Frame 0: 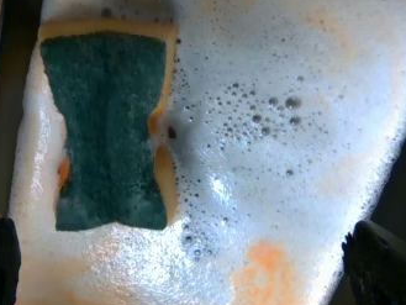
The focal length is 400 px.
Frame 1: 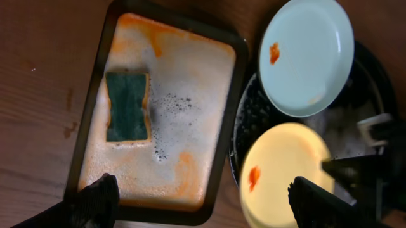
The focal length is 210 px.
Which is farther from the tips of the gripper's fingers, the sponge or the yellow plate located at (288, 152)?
The yellow plate

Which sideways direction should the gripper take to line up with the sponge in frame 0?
Left

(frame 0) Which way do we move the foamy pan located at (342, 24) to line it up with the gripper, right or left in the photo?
Left

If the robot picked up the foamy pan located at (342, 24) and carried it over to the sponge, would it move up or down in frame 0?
Down

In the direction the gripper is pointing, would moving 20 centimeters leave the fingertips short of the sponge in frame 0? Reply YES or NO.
NO

